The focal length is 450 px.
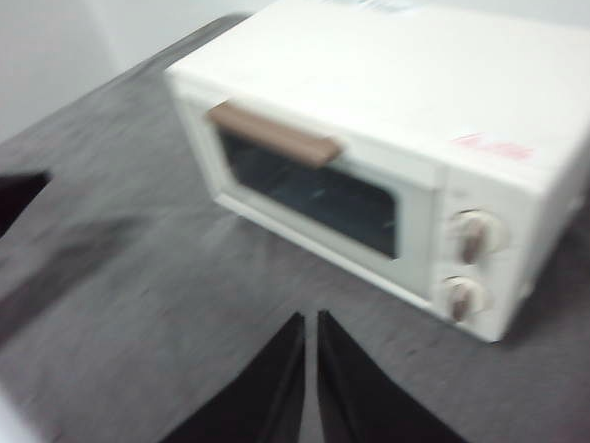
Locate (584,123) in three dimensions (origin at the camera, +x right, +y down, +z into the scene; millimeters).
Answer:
(194, -66, 297)

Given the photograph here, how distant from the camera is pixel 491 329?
0.373m

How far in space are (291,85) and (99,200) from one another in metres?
0.387

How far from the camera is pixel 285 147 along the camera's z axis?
0.361 metres

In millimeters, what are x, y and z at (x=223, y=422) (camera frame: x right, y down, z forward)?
(-11, 32, 73)

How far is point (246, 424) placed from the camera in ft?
0.237

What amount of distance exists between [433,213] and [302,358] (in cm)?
25.0

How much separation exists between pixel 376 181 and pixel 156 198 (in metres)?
0.380

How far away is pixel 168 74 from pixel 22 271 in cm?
32.0

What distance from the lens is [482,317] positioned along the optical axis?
0.369 metres

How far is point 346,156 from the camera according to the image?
1.163 feet

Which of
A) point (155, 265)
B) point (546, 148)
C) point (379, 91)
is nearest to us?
point (546, 148)

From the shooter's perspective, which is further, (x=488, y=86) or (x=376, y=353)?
(x=376, y=353)

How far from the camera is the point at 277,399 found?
7.9 cm

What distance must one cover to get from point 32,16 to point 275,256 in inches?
48.35

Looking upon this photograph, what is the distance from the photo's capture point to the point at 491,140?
299mm

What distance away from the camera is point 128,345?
47.3 cm

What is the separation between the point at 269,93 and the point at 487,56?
18.5cm

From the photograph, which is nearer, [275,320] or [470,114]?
[470,114]

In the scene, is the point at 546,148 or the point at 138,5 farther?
the point at 138,5

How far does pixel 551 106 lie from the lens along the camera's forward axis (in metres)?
0.313

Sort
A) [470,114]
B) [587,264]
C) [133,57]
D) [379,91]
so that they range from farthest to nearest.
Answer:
[133,57] > [587,264] > [379,91] > [470,114]

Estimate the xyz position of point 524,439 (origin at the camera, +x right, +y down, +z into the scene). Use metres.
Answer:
(0.181, 0.172, 0.352)
